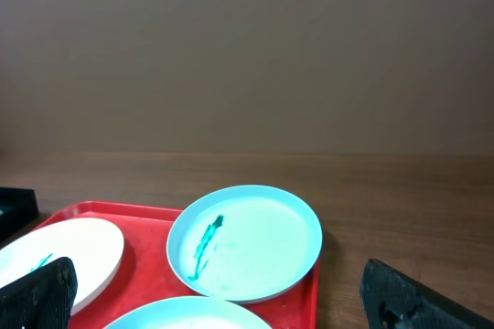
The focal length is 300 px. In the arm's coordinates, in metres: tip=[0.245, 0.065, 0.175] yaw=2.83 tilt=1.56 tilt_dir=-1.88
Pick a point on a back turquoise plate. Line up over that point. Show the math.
Back turquoise plate: pixel (246, 241)
Going straight down, the gripper lands: below the picture
Gap right in the picture ≈ 0.013 m
Gap up in the picture ≈ 0.222 m
Picture right, in the arm's axes = (cos(yaw), sin(yaw)) = (cos(2.83), sin(2.83)) = (-0.952, 0.307)
Picture up, in the arm's axes = (-sin(yaw), cos(yaw)) = (-0.307, -0.952)
Move = gap right × picture right + gap up × picture up = 0.013 × (-0.952, 0.307) + 0.222 × (-0.307, -0.952) = (-0.081, -0.207) m
New position = tip + move = (0.245, 0.065) + (-0.081, -0.207) = (0.164, -0.142) m
Length of the move = √((-0.081)² + (-0.207)²) = 0.222 m
Lined up before moving (within 0.02 m)? 0.222 ≥ 0.02, so no
